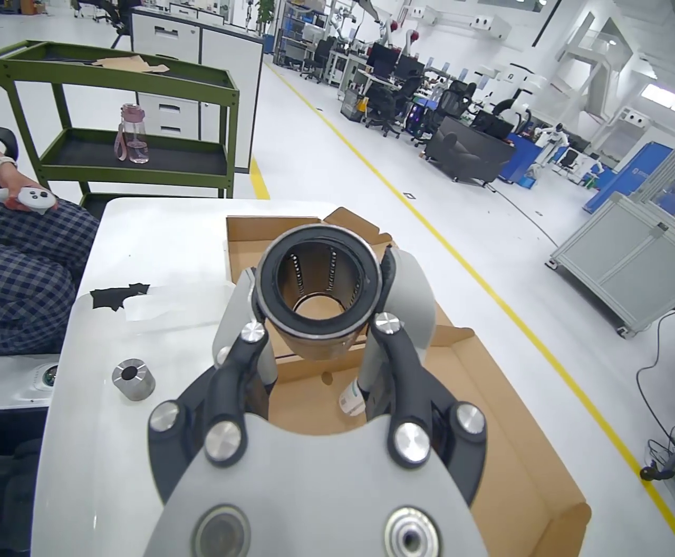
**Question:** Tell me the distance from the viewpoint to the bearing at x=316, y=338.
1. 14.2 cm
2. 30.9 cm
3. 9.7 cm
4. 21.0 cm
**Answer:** 3.

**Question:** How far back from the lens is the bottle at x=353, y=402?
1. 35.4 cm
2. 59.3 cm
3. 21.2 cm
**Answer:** 1.

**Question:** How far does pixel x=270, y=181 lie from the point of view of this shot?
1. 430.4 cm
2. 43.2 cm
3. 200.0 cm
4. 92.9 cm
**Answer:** 3.

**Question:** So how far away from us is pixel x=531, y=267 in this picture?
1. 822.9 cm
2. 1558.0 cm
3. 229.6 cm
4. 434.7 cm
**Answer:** 3.

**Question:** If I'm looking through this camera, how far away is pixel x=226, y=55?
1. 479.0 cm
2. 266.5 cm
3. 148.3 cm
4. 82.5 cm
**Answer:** 3.

